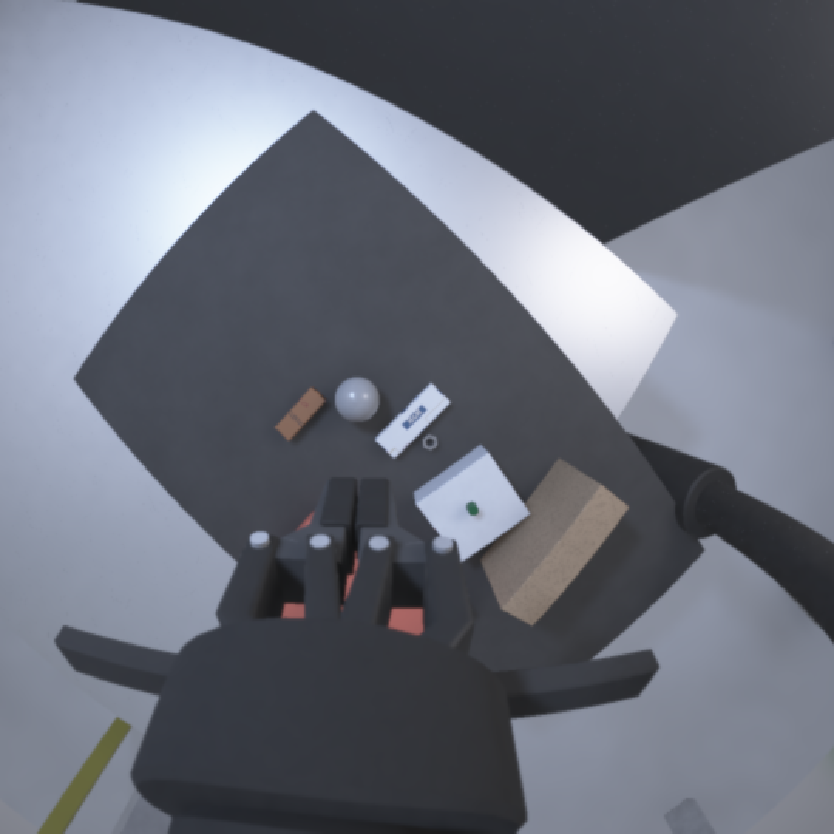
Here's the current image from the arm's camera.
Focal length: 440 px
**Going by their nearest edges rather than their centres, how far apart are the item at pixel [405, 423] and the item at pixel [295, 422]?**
~5.8 centimetres

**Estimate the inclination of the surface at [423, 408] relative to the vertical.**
~89°

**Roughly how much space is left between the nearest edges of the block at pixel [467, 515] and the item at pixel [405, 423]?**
~4.1 centimetres

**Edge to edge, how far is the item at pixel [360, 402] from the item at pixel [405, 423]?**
~2.0 centimetres

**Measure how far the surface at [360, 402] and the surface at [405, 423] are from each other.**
~5.4 centimetres

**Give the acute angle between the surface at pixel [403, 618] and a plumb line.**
~90°

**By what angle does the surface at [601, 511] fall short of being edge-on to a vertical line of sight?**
~90°

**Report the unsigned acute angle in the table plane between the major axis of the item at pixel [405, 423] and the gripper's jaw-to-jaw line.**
~46°

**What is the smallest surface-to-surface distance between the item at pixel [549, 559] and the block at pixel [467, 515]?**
~0.5 centimetres

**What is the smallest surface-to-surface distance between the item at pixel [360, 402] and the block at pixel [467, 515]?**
~8.6 centimetres

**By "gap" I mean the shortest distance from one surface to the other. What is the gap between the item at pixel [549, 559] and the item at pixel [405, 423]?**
~12.6 centimetres

